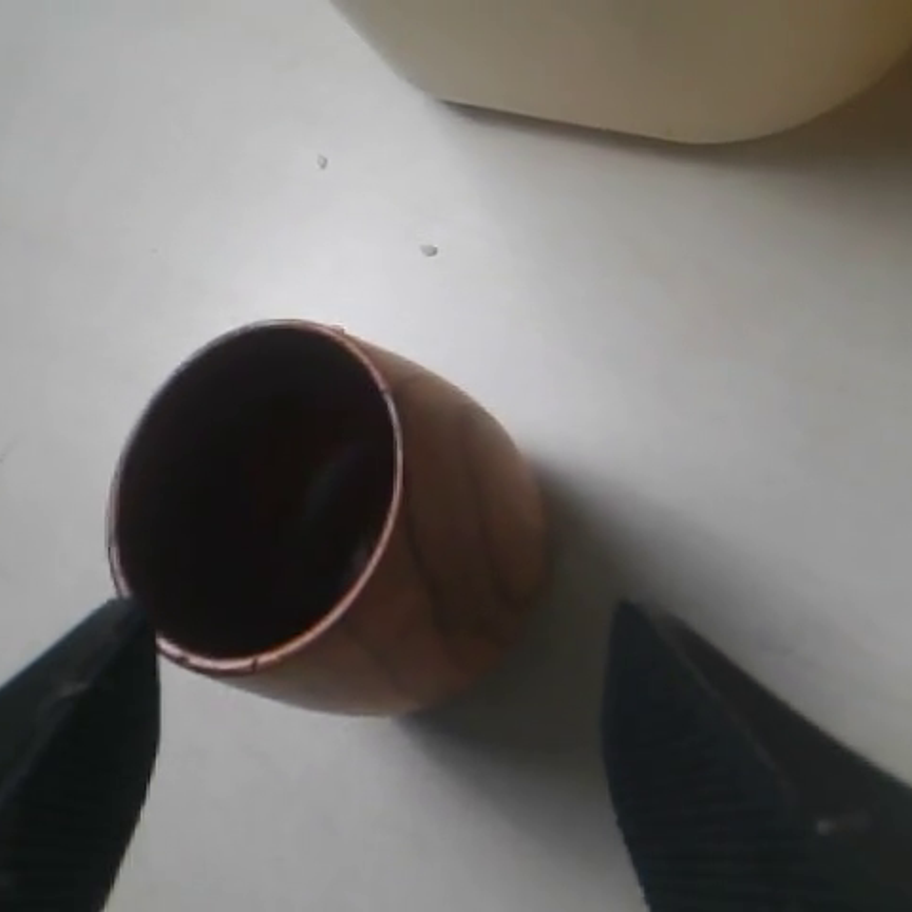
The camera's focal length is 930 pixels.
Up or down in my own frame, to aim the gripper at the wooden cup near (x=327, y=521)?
down
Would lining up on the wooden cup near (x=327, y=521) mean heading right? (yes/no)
No
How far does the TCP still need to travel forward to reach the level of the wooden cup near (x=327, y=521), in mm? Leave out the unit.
110
